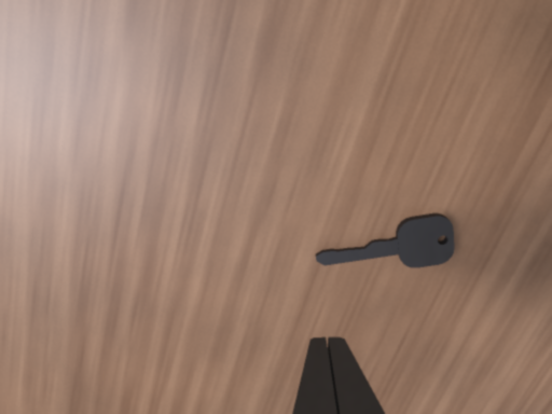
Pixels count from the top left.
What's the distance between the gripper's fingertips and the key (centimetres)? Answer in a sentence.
It's 6.8 centimeters.
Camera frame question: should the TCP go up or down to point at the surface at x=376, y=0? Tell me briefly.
In the picture, up.
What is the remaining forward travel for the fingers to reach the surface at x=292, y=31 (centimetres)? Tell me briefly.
6.4 centimeters from the fingertips.
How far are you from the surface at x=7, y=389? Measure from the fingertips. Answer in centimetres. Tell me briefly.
approx 18.3 centimeters
